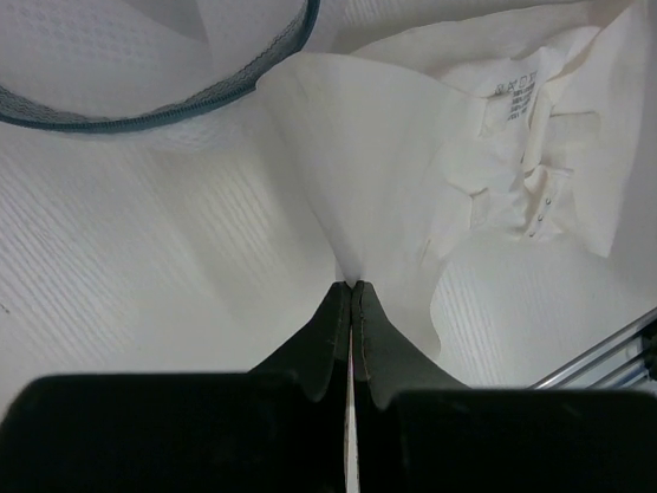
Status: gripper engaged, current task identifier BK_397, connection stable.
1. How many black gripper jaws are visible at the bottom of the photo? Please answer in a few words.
Two jaws
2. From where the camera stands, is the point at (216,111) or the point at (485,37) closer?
point at (216,111)
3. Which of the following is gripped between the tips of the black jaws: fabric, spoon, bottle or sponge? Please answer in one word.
Fabric
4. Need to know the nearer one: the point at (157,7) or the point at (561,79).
point at (157,7)
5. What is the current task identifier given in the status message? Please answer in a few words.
BK_397
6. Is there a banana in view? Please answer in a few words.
No, there is not.
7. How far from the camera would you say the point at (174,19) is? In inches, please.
7.3
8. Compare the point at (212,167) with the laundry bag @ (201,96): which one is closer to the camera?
laundry bag @ (201,96)
